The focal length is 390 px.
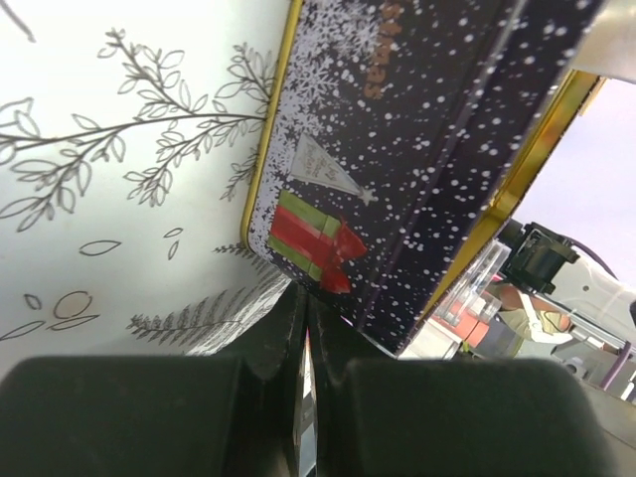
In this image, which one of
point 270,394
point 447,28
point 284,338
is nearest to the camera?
point 270,394

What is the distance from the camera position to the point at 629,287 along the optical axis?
0.429m

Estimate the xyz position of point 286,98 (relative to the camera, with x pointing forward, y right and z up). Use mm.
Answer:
(90, -5, 33)

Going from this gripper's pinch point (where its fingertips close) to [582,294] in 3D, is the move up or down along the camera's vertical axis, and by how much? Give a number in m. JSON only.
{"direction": "down", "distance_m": 0.044}

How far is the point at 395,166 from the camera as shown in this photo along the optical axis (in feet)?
0.258

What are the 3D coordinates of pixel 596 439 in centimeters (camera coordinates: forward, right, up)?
(3.0, 2.2, -1.5)

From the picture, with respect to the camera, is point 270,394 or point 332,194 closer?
point 270,394

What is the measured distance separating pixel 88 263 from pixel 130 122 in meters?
0.030

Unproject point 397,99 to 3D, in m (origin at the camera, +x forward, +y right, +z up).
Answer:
(0.074, 0.017, 0.027)

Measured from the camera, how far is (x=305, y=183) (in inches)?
3.73

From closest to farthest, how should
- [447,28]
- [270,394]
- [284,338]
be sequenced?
1. [270,394]
2. [447,28]
3. [284,338]

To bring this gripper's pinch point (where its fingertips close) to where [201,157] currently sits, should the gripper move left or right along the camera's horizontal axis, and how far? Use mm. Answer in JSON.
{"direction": "left", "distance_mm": 23}

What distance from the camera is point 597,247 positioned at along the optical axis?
745 mm

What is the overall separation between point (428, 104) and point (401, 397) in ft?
0.184

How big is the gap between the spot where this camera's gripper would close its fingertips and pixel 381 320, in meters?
0.057

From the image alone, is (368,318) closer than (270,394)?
No

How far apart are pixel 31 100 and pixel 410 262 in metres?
0.073

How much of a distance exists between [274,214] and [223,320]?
0.052 metres

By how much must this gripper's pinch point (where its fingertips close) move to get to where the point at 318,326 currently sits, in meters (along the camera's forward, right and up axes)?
(-0.052, 0.003, -0.003)

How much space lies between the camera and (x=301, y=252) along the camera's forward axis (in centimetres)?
10.4

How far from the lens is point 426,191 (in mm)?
77

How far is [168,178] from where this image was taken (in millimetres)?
82

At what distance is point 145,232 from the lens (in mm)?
85

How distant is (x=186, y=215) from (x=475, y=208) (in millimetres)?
64

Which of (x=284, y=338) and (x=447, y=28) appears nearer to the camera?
(x=447, y=28)

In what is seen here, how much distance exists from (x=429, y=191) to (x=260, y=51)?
4.7 cm

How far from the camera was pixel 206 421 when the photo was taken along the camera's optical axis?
0.100 ft
